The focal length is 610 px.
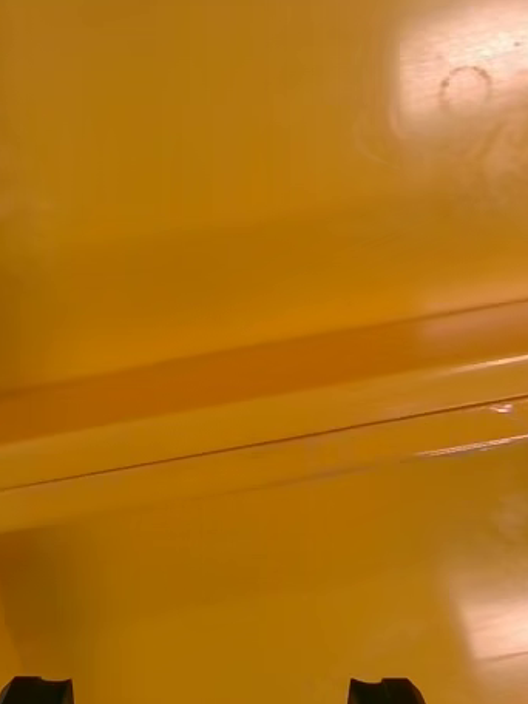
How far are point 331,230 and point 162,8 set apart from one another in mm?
103

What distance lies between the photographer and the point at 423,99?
24.8 centimetres

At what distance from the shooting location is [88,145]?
237 millimetres

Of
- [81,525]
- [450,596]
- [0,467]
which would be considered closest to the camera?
[0,467]

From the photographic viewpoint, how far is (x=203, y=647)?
0.28m

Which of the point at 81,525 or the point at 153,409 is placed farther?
the point at 81,525

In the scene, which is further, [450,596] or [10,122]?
[450,596]

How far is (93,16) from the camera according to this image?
0.752 feet

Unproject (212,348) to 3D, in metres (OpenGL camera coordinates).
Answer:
(-0.022, 0.001, -0.257)

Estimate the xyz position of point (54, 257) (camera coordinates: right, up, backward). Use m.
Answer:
(-0.084, 0.038, -0.243)

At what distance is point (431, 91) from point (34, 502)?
0.21 m

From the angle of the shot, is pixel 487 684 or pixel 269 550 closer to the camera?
pixel 269 550

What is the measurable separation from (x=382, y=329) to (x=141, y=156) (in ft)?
0.39

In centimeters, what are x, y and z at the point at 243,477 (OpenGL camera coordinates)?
(-0.7, -4.2, -20.1)

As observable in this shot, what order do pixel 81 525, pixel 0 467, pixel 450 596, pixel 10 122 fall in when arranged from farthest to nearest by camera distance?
pixel 450 596 → pixel 81 525 → pixel 10 122 → pixel 0 467

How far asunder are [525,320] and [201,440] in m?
0.14

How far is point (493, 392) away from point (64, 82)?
0.629 ft

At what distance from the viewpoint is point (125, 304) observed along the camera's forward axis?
0.25 m

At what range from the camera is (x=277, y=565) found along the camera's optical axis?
0.28 metres

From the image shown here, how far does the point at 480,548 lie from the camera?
0.945ft

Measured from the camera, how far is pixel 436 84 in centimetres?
24.7

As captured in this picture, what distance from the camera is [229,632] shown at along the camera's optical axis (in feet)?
0.93

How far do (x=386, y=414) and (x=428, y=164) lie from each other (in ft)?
0.36
